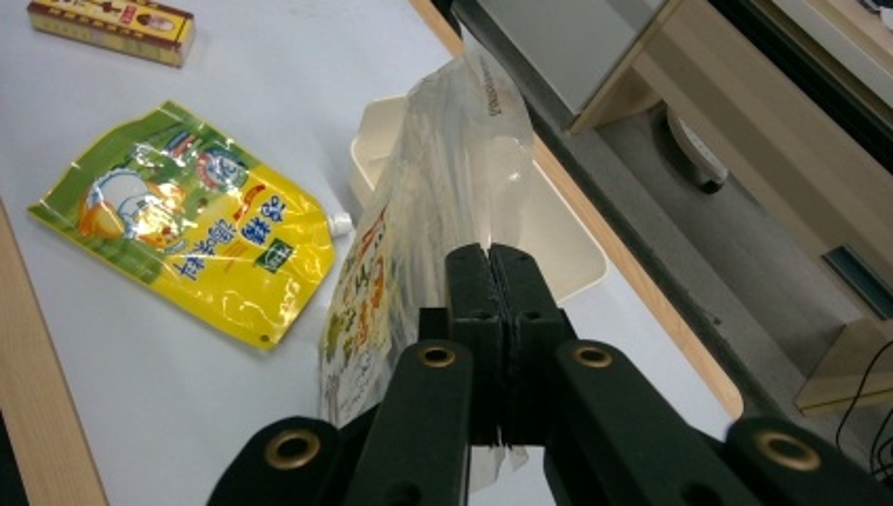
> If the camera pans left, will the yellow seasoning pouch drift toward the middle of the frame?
yes
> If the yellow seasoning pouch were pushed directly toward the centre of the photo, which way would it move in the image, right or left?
right
